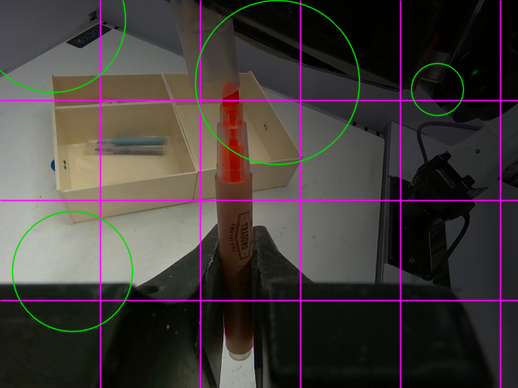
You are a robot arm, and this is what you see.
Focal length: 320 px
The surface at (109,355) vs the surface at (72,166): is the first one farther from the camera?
No.
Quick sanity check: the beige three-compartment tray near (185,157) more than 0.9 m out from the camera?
No.
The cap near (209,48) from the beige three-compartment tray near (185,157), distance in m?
In the real scene, the cap near (209,48) and the beige three-compartment tray near (185,157) are separated by 0.411 m, point to point.
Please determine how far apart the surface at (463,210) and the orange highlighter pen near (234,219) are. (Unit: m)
Measured point to point, the surface at (463,210) and the orange highlighter pen near (234,219) are 0.477 m apart.
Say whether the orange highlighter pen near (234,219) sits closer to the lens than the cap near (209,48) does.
No.
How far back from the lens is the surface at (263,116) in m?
The surface at (263,116) sits 0.574 m from the camera.
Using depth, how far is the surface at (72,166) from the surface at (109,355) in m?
The vector from the surface at (72,166) to the surface at (109,355) has a length of 0.499 m.
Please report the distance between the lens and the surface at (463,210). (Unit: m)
The camera is separated from the surface at (463,210) by 0.456 m.
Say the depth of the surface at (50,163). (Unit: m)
Measured from the camera, the surface at (50,163) is 0.461 m away.
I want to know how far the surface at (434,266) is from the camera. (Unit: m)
From the viewpoint of this photo, the surface at (434,266) is 0.518 m away.
